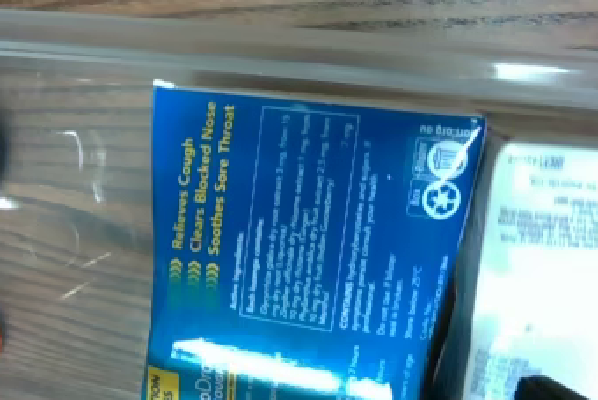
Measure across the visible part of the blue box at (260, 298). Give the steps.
True size ≈ 7.1 cm
Endpoints: (155, 288), (437, 316)
Size in the image = √((437 − 155)² + (316 − 288)²) = 283 px
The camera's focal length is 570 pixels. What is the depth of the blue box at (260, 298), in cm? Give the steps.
Depth = focal length × true size ÷ size in the image = 570 × 7.1 ÷ 283 = 14.3 cm
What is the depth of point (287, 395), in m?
0.148
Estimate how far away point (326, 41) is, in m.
0.168
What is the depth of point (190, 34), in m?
0.177
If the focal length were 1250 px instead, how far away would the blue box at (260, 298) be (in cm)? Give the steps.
Depth = focal length × true size ÷ size in the image = 1250 × 7.1 ÷ 283 = 31.4 cm
